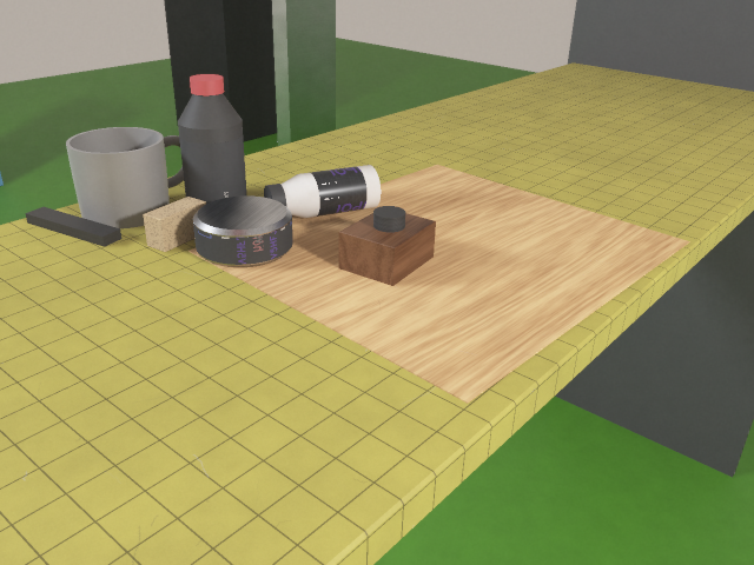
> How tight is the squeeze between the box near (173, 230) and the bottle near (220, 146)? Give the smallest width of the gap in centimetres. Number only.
1.5
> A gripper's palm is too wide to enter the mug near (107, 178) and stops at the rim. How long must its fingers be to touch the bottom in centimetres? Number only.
6.8
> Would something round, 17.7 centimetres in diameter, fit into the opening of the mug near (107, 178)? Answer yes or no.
no
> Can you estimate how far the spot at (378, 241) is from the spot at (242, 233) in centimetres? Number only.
11.3
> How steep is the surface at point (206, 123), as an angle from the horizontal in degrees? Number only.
58
